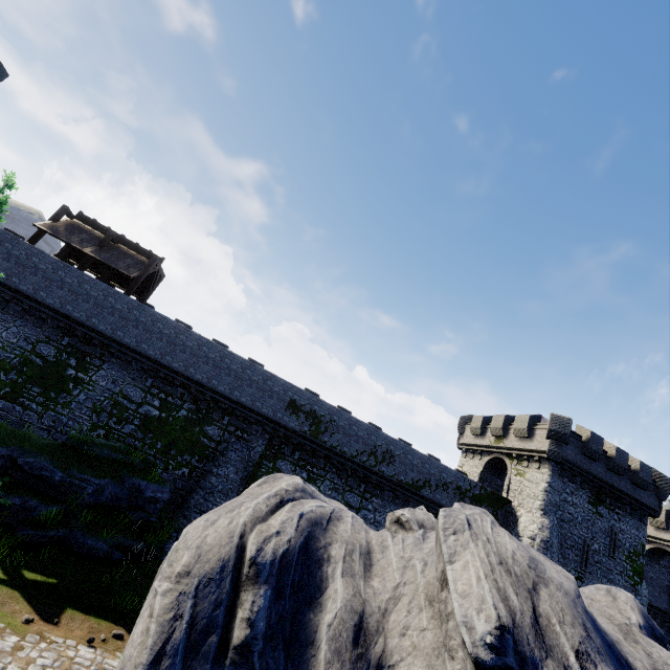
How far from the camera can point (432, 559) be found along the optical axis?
115 inches

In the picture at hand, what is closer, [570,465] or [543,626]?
[543,626]

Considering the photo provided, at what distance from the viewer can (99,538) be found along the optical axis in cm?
1248

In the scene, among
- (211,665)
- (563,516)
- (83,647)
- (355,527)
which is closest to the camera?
(211,665)

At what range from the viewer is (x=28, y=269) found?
18.8m

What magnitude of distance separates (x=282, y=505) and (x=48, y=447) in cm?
1547

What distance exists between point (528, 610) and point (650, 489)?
34619 mm

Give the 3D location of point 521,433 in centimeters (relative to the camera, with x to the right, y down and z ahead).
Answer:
(1475, 781, 2644)

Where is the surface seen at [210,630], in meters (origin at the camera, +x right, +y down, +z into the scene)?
(-0.83, 1.97, 2.23)

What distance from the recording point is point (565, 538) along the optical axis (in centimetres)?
2267

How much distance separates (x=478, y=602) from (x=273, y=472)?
20.9 meters

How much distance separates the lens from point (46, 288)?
744 inches

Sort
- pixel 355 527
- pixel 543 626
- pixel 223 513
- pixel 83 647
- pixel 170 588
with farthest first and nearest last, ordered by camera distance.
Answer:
pixel 83 647 → pixel 355 527 → pixel 223 513 → pixel 170 588 → pixel 543 626

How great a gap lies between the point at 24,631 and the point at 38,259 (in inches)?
729

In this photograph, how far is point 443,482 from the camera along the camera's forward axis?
23.7 m

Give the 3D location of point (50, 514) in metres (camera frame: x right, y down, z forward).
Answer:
(-10.34, 6.53, 12.19)

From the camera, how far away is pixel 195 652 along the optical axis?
7.05 ft

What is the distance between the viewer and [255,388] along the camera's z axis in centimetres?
2117

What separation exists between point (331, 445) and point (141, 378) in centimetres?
1224

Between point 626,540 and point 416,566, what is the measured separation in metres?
32.2

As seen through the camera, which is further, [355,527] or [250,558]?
[355,527]

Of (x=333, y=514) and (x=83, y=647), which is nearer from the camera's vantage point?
(x=333, y=514)

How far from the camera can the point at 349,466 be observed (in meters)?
22.0
